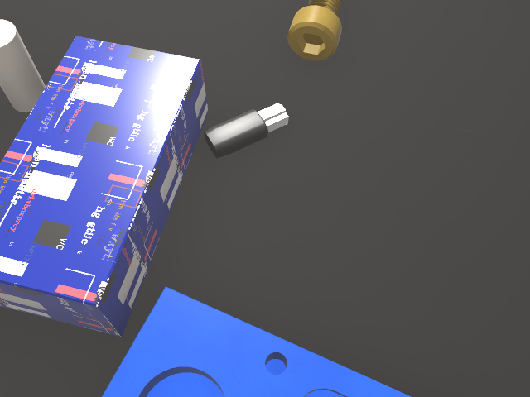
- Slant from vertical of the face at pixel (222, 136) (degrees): 88
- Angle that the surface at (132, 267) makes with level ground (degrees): 90
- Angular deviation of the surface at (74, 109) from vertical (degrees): 90
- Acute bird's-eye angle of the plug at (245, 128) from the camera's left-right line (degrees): 30
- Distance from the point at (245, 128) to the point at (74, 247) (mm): 117
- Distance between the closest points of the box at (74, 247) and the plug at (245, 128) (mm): 4
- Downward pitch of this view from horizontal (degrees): 60
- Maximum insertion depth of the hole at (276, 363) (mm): 12
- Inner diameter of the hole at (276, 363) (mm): 10
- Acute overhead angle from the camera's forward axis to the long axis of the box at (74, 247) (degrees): 13
